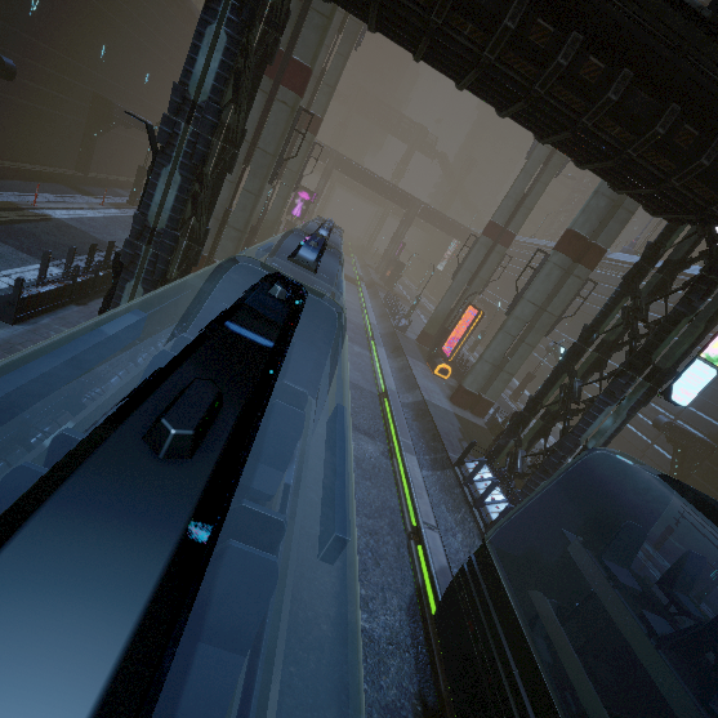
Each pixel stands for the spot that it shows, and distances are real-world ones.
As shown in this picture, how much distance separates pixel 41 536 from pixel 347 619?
927 cm

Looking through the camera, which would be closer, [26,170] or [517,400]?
[26,170]

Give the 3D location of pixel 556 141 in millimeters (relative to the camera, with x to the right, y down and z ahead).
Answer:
(5036, -5555, 11197)

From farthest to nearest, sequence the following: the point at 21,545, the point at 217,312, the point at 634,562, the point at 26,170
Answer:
the point at 26,170, the point at 634,562, the point at 217,312, the point at 21,545

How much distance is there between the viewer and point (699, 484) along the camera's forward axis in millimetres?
22012

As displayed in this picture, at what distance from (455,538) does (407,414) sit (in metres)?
8.35

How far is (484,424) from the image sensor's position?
22641mm

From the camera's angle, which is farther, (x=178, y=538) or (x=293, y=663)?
(x=293, y=663)

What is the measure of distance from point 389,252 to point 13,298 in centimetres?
5823

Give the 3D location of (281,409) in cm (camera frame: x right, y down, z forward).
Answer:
(-80, 53, 420)

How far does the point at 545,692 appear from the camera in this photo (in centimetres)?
534

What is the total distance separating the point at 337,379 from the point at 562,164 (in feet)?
72.9

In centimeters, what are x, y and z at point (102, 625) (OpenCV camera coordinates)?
(-59, 61, 88)

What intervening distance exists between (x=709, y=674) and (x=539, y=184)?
29.8m

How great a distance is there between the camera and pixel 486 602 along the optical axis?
7.02 metres

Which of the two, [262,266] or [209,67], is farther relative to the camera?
[209,67]

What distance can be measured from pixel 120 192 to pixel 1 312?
22.1 metres

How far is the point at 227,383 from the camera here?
2.08 m

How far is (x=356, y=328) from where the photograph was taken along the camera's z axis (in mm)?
32421

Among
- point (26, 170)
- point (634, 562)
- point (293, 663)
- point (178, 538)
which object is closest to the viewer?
point (178, 538)

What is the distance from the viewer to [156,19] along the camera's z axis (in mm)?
28712

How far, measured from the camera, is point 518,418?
15443mm

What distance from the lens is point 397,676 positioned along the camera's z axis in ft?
26.4
